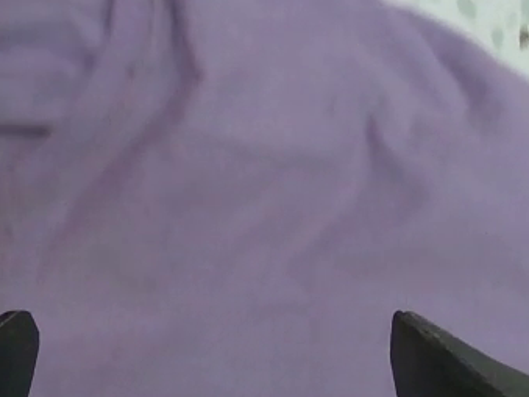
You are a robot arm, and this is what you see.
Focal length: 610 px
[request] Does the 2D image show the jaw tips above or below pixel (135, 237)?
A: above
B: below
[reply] B
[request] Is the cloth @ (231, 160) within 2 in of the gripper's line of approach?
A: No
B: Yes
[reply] A
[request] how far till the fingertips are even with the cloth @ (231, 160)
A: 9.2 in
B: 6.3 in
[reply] B
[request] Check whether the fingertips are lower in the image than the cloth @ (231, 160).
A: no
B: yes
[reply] B
